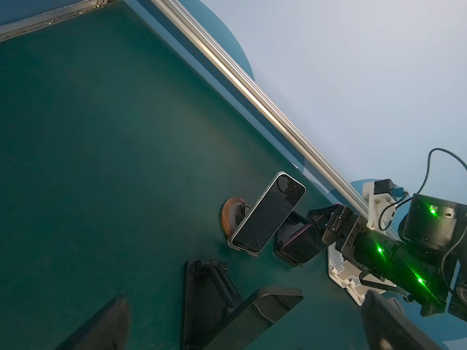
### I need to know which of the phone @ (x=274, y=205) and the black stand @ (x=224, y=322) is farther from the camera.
The phone

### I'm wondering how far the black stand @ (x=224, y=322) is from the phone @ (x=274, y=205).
Approx. 17.8 centimetres

